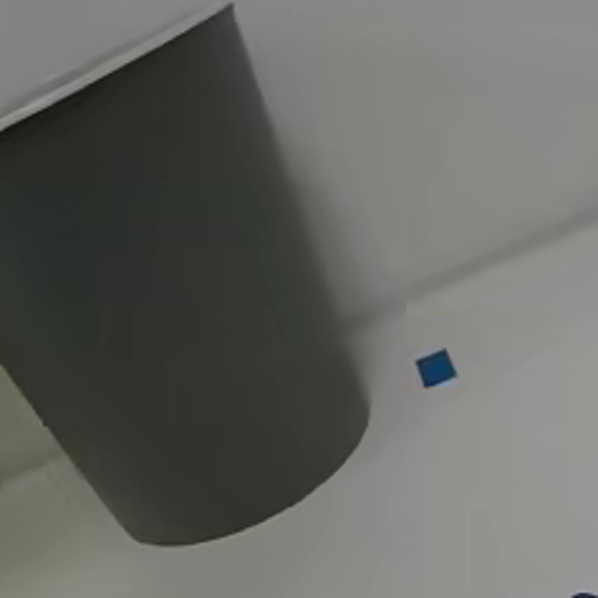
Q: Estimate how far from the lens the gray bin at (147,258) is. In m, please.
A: 0.435
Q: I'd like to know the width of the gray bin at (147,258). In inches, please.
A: 6.3
